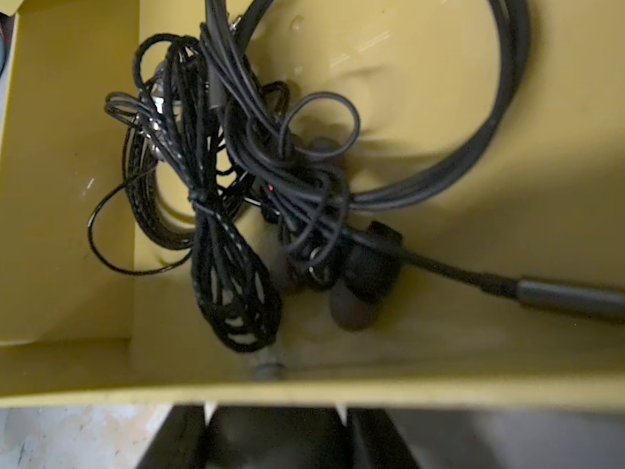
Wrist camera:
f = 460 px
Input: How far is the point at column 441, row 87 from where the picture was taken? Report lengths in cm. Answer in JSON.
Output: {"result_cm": 10.8}
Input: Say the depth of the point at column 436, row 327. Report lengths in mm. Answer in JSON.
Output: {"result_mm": 107}
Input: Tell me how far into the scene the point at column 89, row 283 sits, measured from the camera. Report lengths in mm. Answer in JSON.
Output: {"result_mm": 168}
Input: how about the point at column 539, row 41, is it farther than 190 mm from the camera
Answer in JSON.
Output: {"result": false}
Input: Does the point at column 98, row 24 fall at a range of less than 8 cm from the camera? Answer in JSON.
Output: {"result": false}
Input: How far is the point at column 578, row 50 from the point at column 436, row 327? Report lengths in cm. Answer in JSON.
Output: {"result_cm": 5.9}
